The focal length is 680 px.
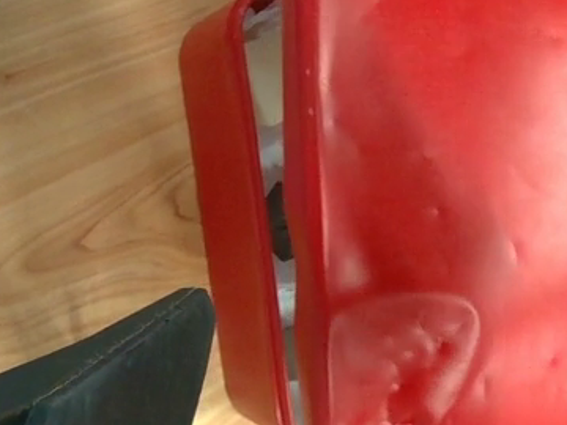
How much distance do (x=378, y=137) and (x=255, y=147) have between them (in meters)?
0.097

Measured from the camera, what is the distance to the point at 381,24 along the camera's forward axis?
0.161 meters

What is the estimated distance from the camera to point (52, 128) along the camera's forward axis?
0.280m

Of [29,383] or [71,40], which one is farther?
[71,40]

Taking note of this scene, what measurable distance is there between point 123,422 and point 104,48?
208 millimetres

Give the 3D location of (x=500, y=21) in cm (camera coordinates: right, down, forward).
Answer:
(5.5, -4.9, 16.6)

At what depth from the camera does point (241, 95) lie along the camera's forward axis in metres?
0.255

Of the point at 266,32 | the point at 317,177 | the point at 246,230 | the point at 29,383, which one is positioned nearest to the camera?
the point at 29,383

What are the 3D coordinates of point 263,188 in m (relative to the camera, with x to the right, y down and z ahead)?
(-0.006, -0.009, 0.257)

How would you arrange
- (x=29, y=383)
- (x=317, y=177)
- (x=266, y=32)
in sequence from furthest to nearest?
1. (x=266, y=32)
2. (x=317, y=177)
3. (x=29, y=383)

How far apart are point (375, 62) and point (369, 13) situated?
0.011 metres

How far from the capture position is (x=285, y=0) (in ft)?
0.543

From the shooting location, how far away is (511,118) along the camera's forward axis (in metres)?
0.170

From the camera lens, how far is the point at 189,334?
0.461ft

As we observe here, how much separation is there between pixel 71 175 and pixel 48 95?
32 mm

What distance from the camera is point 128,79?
0.293 meters

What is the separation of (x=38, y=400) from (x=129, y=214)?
20.6 centimetres

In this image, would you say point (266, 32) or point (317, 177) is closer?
point (317, 177)

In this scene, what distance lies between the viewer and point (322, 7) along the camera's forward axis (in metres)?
0.159

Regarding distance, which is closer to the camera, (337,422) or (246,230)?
(337,422)

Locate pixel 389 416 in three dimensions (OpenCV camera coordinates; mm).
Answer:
(28, 54, 176)

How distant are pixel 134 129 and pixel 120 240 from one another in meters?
0.045

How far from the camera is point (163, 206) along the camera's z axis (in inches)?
11.77
